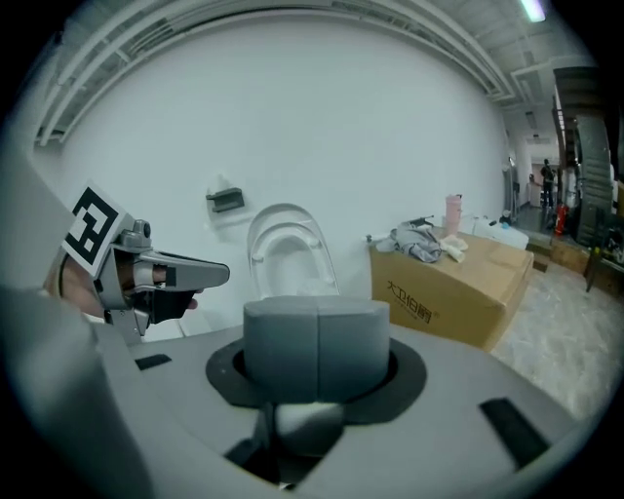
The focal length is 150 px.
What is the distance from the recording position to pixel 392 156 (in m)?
0.863

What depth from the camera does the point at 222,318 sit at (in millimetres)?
920

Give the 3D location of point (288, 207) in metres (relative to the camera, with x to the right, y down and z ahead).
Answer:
(-0.123, -0.175, 0.658)

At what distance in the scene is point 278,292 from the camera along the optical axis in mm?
679

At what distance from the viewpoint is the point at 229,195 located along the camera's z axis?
0.692m

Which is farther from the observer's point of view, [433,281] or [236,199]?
[236,199]

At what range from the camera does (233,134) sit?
659 millimetres

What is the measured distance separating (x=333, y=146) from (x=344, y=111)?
268mm

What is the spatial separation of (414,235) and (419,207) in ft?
1.795

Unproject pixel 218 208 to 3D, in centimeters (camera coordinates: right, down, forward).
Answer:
(-51.6, -20.0, 69.9)

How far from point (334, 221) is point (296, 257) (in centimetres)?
36.0

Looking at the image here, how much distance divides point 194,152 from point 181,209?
1.137 feet

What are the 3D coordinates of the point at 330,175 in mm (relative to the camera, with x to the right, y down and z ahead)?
(90, -413, 828)

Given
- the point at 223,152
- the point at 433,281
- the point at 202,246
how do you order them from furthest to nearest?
the point at 202,246
the point at 223,152
the point at 433,281

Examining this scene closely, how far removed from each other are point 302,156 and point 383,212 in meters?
0.644

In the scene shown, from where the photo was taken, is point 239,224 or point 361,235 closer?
point 239,224

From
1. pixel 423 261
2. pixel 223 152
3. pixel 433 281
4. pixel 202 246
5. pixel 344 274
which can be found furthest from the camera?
pixel 344 274

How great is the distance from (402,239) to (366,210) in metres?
0.327

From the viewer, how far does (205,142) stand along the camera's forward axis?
0.634 m

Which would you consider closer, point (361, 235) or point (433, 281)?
point (433, 281)

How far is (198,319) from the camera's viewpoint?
34.63 inches

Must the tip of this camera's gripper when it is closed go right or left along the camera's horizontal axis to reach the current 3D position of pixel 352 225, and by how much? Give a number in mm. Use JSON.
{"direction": "right", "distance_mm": 250}

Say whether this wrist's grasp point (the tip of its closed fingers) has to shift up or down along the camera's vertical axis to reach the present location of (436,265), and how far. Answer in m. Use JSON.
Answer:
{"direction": "down", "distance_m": 0.033}

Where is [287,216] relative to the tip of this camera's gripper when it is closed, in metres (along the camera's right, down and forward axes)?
(-0.121, -0.184, 0.560)

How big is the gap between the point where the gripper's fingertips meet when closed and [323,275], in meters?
0.571

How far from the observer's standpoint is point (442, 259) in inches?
21.58

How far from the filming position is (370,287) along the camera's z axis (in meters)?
1.100
